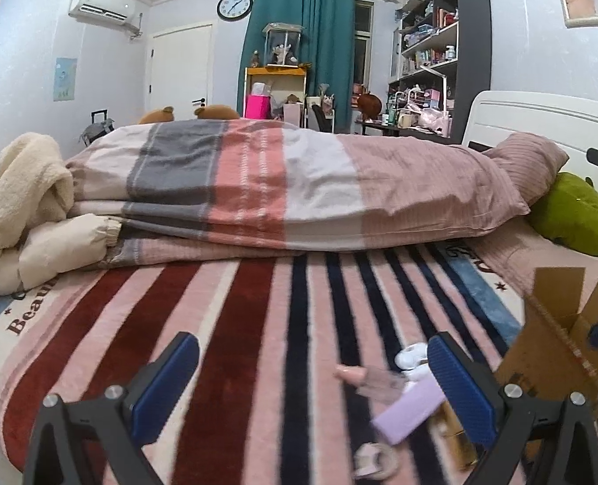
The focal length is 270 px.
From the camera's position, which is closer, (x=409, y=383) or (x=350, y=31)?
(x=409, y=383)

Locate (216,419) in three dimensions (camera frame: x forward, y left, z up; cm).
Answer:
(23.6, 9.2, -18.9)

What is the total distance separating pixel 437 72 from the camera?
138.8cm

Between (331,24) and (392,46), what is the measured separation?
0.711 metres

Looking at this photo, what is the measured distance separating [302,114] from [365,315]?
7.938 feet

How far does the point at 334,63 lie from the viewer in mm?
2400

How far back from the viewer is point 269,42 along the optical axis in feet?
7.299

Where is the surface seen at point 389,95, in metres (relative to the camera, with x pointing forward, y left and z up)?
(2.590, -0.982, 1.660)

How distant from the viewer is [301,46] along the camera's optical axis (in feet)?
7.532

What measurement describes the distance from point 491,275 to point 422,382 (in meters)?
0.429

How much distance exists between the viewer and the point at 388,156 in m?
0.638

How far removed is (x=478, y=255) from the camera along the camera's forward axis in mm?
596

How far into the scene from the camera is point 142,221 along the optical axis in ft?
1.650

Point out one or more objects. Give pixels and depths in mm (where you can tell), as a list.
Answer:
- green plush (576,217)
- white headboard (580,133)
- pink cap (354,373): 292 mm
- folded striped quilt (293,186): 570 mm
- open cardboard box (567,340)
- cream blanket (28,212)

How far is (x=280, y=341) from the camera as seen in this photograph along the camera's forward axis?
35.9 cm

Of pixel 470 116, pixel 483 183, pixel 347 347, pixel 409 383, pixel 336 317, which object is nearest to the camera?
pixel 409 383

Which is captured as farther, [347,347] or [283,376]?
[347,347]

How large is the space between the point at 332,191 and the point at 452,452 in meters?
0.507
